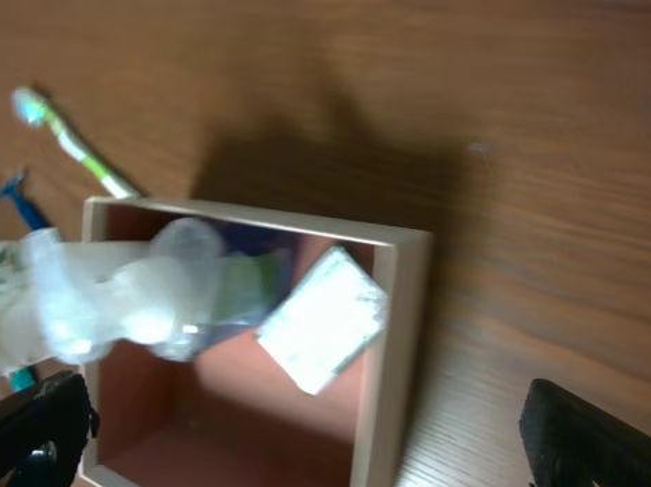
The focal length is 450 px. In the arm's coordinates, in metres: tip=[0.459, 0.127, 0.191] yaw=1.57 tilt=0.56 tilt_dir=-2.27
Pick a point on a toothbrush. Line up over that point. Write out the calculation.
Toothbrush: at (34, 110)
Going straight down, the gripper lands at: (442, 282)
Error right in the image ≈ -0.361 m
Error up in the image ≈ 0.134 m
Image right, in the arm's axes = (cos(yaw), sin(yaw)) = (cos(1.57), sin(1.57)) = (0.001, 1.000)
Image up, in the arm's axes = (-sin(yaw), cos(yaw)) = (-1.000, 0.001)
Move = error right · image right + error up · image up = -0.361 · (0.001, 1.000) + 0.134 · (-1.000, 0.001) = (-0.134, -0.361) m
New position = tip + move = (0.459, 0.127) + (-0.134, -0.361) = (0.325, -0.234) m
Distance to move = √((-0.134)² + (-0.361)²) = 0.385 m
Lined up to begin with (within 0.02 m)? 0.385 ≥ 0.02, so no
